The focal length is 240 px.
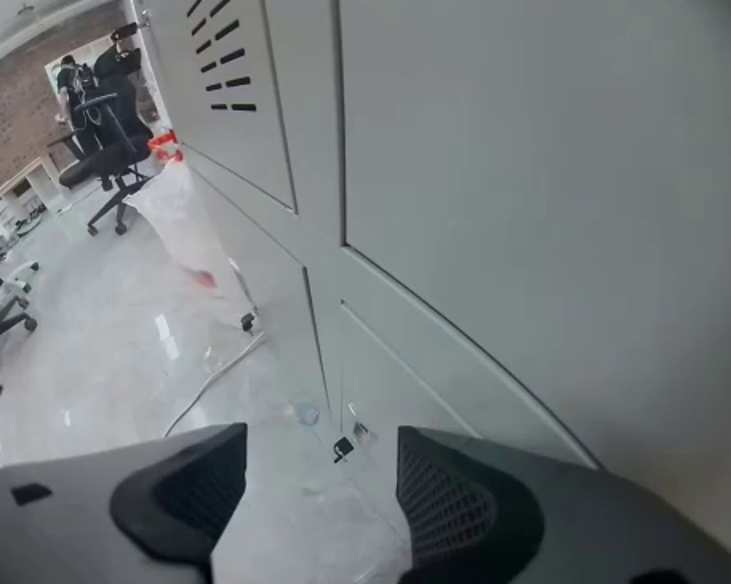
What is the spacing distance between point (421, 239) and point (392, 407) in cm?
11.0

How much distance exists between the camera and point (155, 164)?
1192mm

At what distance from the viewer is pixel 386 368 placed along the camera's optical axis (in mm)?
116

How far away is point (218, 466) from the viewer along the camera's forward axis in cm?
5.5

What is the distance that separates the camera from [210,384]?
1.705 ft

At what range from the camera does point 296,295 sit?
0.555 feet

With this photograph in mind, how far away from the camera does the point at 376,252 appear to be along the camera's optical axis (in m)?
0.078

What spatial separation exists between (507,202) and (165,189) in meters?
0.517

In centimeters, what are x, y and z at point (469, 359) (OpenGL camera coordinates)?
(3.1, -1.9, -6.9)

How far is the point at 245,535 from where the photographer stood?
313mm

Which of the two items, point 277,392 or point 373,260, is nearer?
point 373,260

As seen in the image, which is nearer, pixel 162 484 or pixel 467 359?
pixel 162 484

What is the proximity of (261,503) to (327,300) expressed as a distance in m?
0.530

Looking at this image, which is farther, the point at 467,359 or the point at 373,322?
the point at 373,322

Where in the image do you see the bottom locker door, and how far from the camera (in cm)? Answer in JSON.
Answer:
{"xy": [408, 368], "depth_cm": 9.9}

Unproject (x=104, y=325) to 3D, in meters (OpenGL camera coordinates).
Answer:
(-0.989, -0.107, -0.596)

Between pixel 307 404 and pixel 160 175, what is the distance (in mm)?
584

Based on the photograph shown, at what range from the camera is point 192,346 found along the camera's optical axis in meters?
0.587
